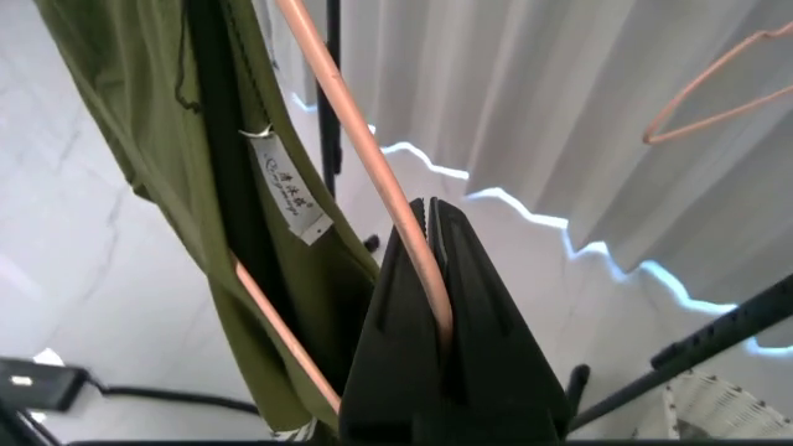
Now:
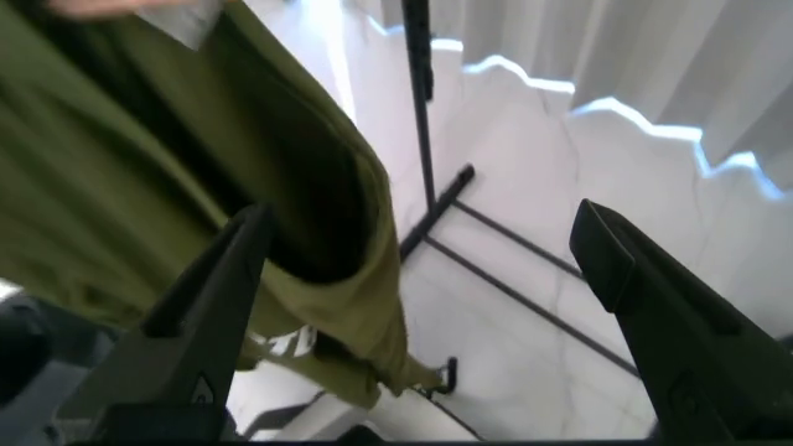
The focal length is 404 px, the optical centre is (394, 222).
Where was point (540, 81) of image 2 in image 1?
[441, 168]
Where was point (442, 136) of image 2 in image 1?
[352, 207]
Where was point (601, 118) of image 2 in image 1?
[490, 203]
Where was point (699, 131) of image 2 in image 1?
[565, 221]
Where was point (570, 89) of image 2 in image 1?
[465, 176]
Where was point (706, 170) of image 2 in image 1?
[571, 253]
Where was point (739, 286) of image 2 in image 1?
[596, 354]
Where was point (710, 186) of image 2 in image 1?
[574, 267]
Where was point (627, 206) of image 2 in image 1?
[509, 280]
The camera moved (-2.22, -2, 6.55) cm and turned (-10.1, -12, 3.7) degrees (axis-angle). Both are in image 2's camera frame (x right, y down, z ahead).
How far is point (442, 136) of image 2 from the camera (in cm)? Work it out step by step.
Same point in image 1: (352, 207)
Lens distortion: small
Without the rotation = (352, 207) rotated by (10.1, 12, -3.7) degrees = (434, 134)
Shift in x = 434 − 442 = -8 px, too small to triangulate
Estimated depth ≈ 132.7 cm
